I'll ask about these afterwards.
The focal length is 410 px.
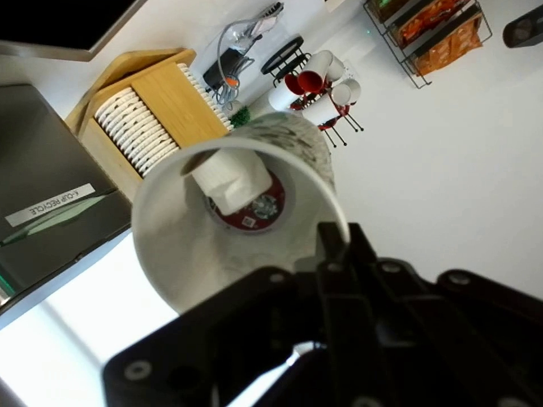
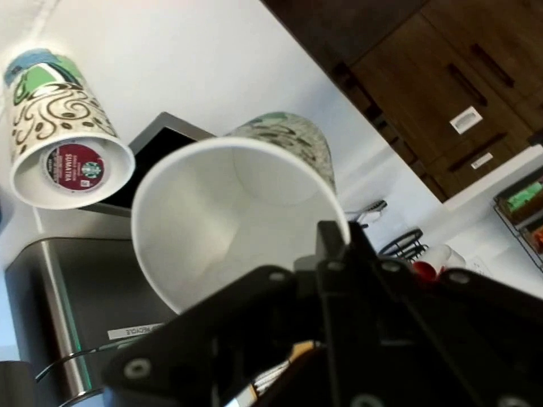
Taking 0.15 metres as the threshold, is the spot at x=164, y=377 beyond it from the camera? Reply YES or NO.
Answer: NO.
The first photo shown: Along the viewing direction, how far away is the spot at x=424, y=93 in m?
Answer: The spot at x=424, y=93 sits about 1.83 metres away.
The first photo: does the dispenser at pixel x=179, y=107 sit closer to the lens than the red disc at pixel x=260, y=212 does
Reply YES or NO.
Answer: NO.
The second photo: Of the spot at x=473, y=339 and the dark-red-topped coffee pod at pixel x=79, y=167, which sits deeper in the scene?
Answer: That would be the dark-red-topped coffee pod at pixel x=79, y=167.
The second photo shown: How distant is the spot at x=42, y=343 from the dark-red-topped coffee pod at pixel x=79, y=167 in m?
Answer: Close to 0.28 metres.
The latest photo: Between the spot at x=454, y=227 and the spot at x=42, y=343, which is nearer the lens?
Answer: The spot at x=42, y=343 is closest.
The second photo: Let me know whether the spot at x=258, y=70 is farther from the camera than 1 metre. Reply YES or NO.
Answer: NO.
